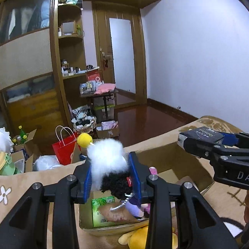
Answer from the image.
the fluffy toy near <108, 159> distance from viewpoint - 0.096 m
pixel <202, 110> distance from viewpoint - 1.325 m
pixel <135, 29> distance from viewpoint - 1.604 m
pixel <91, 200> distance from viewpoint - 0.222 m
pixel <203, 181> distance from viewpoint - 0.184 m
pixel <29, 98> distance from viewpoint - 0.918 m
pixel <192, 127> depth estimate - 0.508 m
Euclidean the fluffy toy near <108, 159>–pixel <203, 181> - 0.221 m
